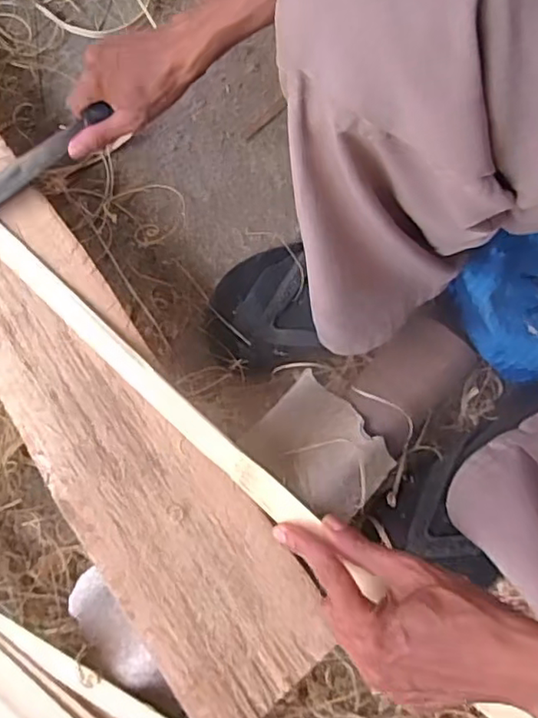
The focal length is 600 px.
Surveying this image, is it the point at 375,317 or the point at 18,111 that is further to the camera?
the point at 18,111

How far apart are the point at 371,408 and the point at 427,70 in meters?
0.406

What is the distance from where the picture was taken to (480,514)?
0.469m

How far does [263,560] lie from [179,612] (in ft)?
0.232

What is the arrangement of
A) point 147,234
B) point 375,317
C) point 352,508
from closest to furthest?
point 375,317 < point 352,508 < point 147,234

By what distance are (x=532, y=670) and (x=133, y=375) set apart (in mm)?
315

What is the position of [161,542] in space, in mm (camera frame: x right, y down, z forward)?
(-86, 127, 489)

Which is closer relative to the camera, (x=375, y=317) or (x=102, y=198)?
(x=375, y=317)

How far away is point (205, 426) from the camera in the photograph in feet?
1.569

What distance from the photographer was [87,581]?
54.7 cm

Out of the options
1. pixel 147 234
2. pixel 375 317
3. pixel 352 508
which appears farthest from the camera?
pixel 147 234

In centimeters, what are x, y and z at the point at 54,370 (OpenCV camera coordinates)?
(-18.2, 0.1, 49.8)

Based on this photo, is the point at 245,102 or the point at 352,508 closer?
the point at 352,508

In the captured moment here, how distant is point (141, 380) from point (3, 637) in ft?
0.774

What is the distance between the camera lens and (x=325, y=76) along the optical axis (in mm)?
192

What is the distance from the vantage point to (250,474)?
47.4 centimetres

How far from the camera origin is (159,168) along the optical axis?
0.619 m

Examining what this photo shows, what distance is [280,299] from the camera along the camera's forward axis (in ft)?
1.912

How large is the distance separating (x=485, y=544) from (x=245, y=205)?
37.7 centimetres

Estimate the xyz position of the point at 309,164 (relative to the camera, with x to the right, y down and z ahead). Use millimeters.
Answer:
(17, -92, 260)

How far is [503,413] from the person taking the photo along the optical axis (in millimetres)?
603

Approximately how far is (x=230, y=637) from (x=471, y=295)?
32.3 centimetres

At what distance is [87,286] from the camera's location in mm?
508
